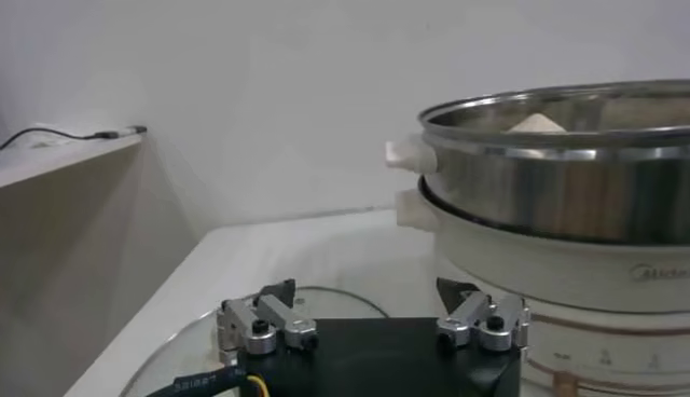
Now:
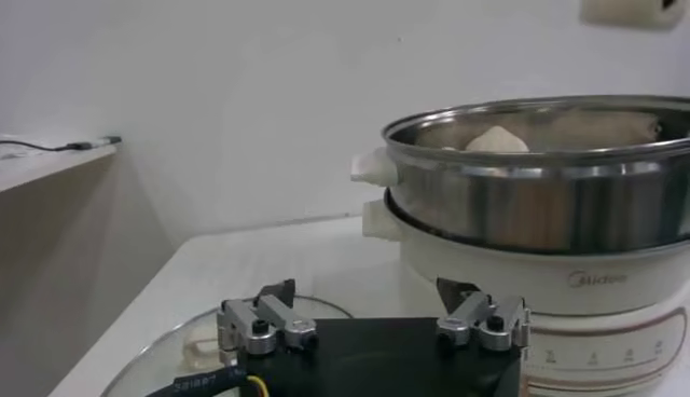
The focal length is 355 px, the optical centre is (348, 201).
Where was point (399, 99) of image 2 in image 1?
[427, 89]
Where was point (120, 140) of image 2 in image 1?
[145, 130]
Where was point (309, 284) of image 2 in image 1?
[334, 277]
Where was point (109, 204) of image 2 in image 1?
[134, 194]
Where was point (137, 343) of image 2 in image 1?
[162, 332]
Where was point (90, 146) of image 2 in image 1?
[116, 135]
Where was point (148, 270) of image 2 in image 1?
[171, 260]
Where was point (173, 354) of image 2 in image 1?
[200, 342]
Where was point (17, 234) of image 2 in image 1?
[47, 223]
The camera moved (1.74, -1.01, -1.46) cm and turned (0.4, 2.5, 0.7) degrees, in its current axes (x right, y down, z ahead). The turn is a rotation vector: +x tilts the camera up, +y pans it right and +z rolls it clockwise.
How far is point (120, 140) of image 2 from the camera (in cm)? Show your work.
Same point in image 1: (145, 130)
Lens distortion: small
With the camera's turn undone = (145, 130) rotated by (-0.4, -2.5, -0.7) degrees = (123, 133)
Disparity in y = 133 - 140 = -7 px, too small to triangulate
Depth by eye ≈ 67.8 cm
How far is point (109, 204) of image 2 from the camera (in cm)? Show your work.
Same point in image 1: (134, 194)
Lens distortion: small
With the camera's turn undone = (134, 194) rotated by (-0.4, -2.5, -0.7) degrees = (112, 199)
Disparity in y = 199 - 204 = -5 px, too small to triangulate
Depth by eye ≈ 71.8 cm
